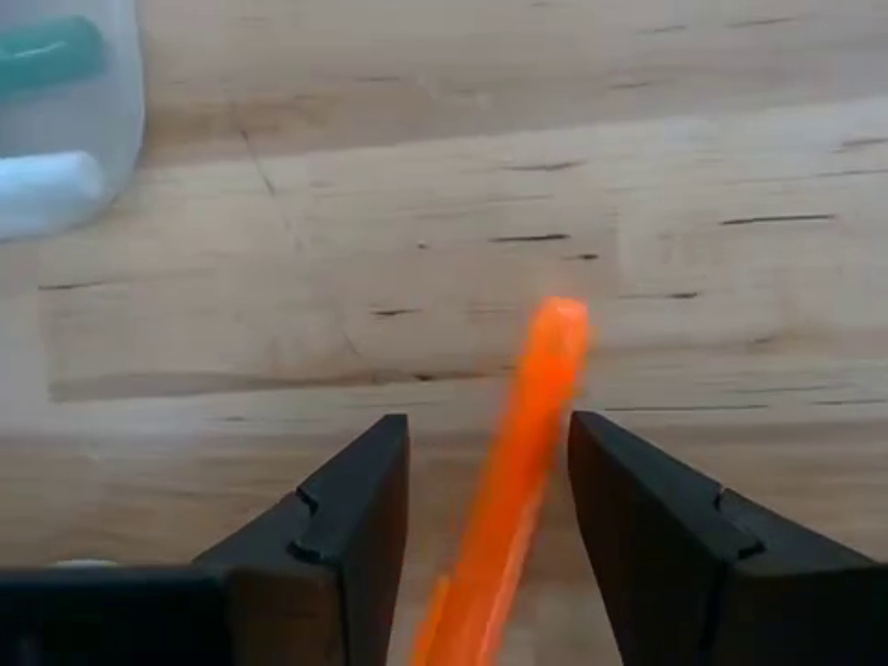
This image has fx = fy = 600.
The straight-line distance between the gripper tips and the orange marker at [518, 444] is 0.3 inches.
